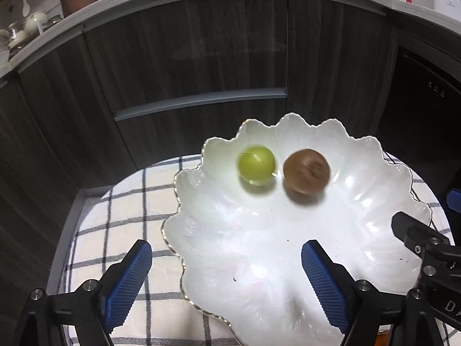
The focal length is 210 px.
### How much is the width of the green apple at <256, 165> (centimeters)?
Side to side, the width of the green apple at <256, 165> is about 4.6 cm.

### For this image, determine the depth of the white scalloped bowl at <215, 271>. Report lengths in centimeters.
The white scalloped bowl at <215, 271> is at a depth of 19.6 cm.

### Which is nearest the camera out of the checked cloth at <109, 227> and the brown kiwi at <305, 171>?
Checking the checked cloth at <109, 227> against the brown kiwi at <305, 171>, the one with less depth is the brown kiwi.

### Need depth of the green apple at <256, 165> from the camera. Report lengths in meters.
Measured from the camera, the green apple at <256, 165> is 0.238 m away.

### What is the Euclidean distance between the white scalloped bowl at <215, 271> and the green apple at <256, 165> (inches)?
The 3D distance between the white scalloped bowl at <215, 271> and the green apple at <256, 165> comes to 4.9 in.

